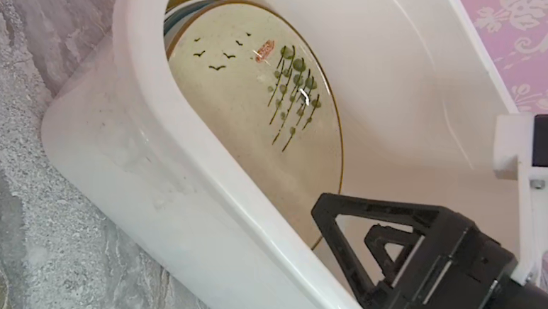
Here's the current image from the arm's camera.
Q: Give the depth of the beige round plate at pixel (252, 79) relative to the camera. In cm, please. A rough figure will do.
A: 37
